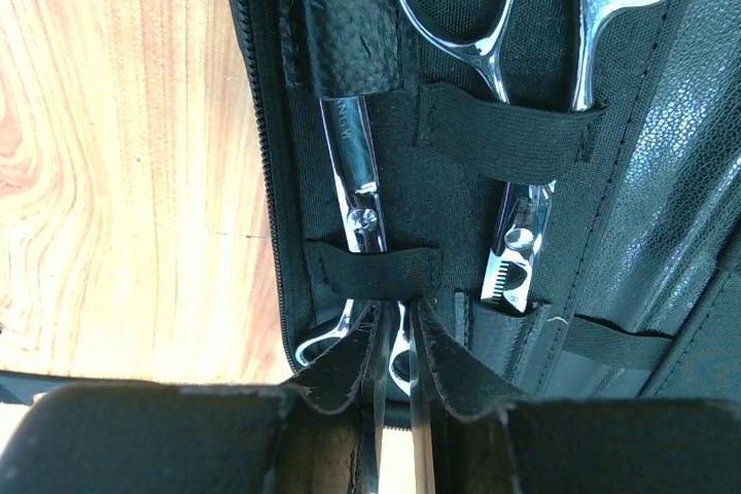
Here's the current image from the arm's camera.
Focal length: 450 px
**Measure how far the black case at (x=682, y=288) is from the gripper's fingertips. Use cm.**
Around 8.5 cm

